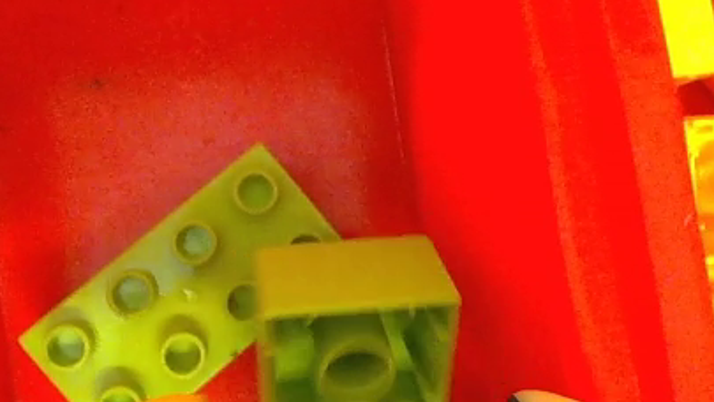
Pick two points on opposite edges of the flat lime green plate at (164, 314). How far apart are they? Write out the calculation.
Actual size ≈ 6.2 cm
Opposite edges: (66, 397), (308, 200)
Apparent size = √((308 - 66)² + (397 - 200)²) = 312 px
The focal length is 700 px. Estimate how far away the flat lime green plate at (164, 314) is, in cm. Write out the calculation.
Depth = focal length × actual size / apparent size = 700 × 6.2 / 312 = 13.9 cm
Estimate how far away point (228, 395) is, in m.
0.162
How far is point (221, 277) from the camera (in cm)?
14.3
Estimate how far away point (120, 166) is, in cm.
16.1
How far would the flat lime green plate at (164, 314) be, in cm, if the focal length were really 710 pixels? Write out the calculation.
Depth = focal length × actual size / apparent size = 710 × 6.2 / 312 = 14.1 cm
